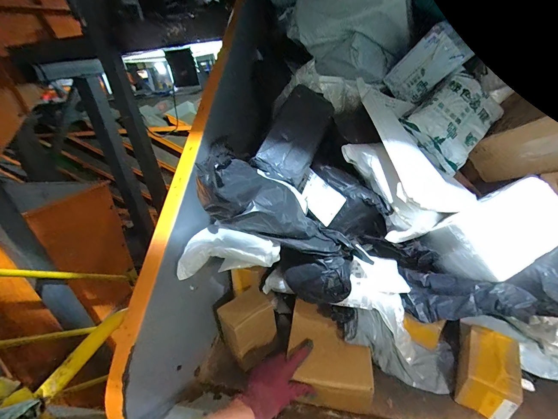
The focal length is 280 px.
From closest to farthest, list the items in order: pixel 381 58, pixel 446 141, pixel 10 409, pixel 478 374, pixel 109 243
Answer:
pixel 10 409 → pixel 478 374 → pixel 446 141 → pixel 381 58 → pixel 109 243

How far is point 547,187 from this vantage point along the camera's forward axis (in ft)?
1.76

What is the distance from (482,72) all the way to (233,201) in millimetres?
662

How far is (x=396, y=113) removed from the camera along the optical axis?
2.211ft

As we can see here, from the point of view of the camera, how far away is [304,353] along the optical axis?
1.771 ft

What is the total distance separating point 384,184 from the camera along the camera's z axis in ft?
1.93

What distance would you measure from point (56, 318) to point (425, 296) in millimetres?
1492

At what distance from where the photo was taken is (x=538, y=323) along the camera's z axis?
552 millimetres

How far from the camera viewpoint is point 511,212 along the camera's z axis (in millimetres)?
559

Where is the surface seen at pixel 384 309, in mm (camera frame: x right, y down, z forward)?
(212, 200, 569)

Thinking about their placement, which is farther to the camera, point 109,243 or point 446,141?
point 109,243

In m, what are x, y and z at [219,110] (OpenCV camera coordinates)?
(-0.205, -0.337, 0.971)

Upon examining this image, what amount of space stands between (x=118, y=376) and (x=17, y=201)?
158.2 cm

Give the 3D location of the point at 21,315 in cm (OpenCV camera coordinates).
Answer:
(-107.7, 44.4, 118.7)

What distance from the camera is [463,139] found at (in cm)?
61.1

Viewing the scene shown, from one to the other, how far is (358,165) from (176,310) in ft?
1.60

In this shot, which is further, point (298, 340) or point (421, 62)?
point (421, 62)

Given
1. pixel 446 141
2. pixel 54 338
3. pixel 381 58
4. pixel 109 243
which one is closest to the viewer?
pixel 446 141

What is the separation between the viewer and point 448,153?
62.8 cm

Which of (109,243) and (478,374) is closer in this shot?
(478,374)

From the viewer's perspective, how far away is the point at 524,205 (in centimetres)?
54.9

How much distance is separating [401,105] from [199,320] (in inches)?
27.28

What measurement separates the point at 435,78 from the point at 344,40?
0.23 m
